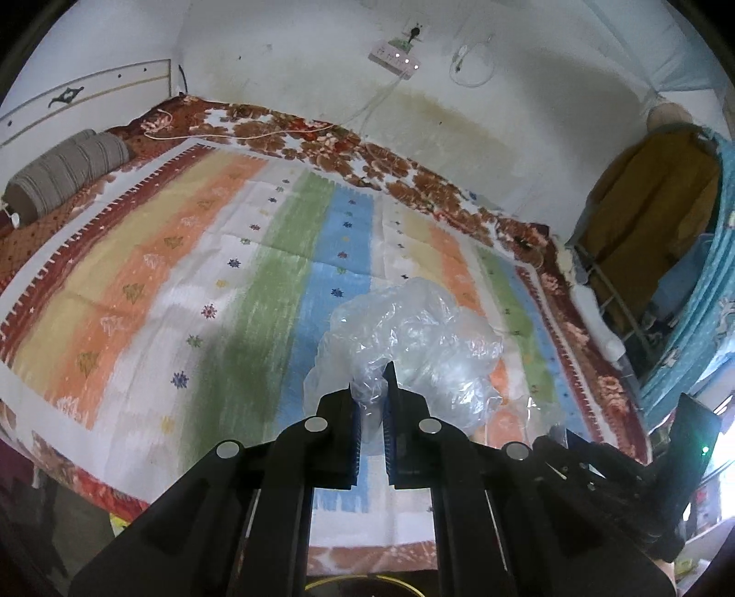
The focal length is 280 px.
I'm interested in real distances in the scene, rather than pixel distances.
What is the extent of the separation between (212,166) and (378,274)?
537 millimetres

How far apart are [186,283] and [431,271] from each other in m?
0.528

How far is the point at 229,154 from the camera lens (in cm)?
67.7

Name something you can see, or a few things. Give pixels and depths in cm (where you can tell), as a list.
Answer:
- striped bed sheet (184, 284): 35.9 cm
- crumpled clear plastic bag (422, 349)
- grey bolster pillow (65, 174)
- teal curtain (708, 322)
- power strip (395, 55)
- rack (609, 288): 94.0 cm

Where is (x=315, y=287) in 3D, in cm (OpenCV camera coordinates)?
(-9.6, -2.7, 47.6)

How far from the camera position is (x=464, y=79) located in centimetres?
79.1

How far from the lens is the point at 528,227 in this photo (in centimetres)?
115.5

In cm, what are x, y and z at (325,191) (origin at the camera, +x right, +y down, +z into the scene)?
(-12.5, -30.5, 72.1)

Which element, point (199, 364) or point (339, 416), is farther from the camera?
point (199, 364)

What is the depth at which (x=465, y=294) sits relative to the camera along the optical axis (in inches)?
26.73

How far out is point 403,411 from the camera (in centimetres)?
8.2

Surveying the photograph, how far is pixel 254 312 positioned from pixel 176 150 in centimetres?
64.2

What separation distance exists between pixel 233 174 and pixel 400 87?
0.720m

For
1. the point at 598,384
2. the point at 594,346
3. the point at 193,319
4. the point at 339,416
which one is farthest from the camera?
the point at 594,346

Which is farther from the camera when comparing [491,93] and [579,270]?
[579,270]

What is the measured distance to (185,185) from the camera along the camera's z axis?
510mm

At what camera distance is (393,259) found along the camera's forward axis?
24.90 inches

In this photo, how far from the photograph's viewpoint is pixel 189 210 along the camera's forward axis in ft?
1.522
